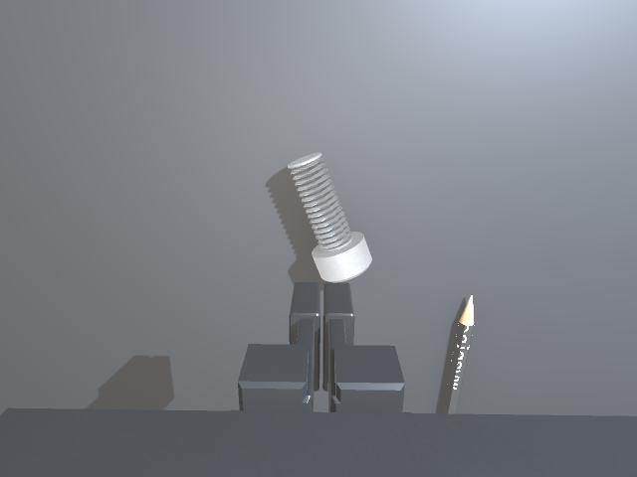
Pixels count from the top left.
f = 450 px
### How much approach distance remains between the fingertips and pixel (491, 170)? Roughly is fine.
12 centimeters

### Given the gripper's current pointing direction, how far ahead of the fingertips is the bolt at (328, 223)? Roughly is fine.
10 centimeters

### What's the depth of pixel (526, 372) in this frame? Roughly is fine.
30 centimeters

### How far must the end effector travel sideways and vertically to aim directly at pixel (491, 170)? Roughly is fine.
Right: 10 centimeters, then up: 3 centimeters

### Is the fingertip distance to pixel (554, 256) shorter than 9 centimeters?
No

